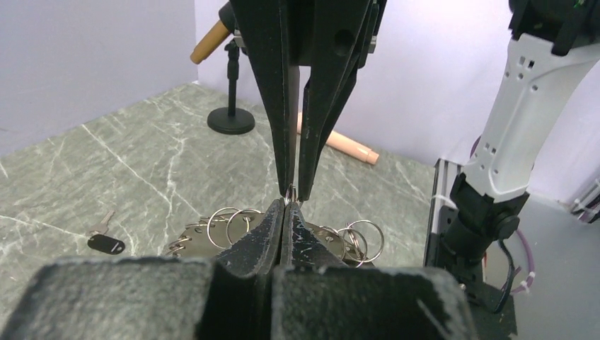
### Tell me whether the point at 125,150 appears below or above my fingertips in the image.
The point at 125,150 appears above the fingertips in the image.

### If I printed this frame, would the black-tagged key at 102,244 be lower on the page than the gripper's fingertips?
Yes.

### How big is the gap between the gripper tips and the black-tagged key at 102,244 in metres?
0.375 m from the fingertips.

